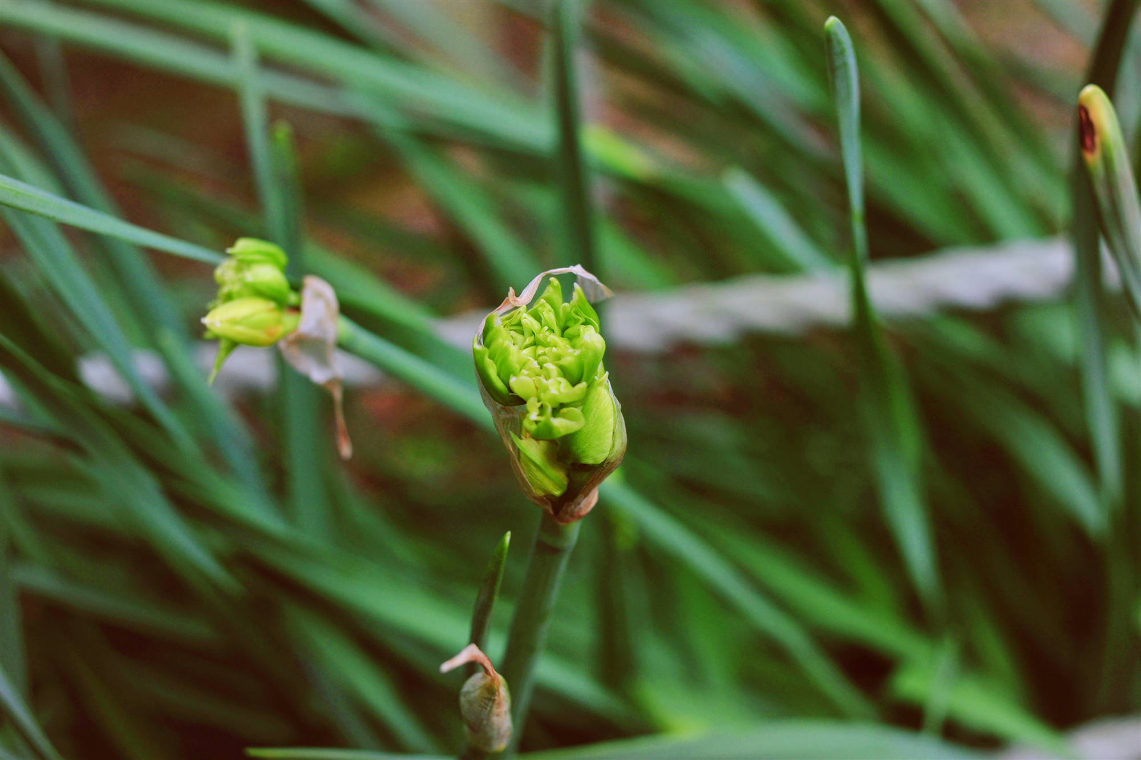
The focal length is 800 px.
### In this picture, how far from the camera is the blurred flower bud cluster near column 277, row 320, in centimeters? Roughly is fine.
16

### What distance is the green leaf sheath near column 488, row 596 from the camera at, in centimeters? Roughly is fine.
13

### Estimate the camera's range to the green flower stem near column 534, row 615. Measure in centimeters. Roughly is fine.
14

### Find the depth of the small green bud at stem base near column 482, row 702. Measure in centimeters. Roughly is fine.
13

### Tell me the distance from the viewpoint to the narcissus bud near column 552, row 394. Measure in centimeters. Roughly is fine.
11

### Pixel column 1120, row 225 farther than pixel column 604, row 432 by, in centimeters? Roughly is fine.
5

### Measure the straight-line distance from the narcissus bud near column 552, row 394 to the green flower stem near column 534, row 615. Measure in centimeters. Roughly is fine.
5

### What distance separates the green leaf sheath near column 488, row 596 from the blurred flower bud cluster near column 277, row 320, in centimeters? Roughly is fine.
7

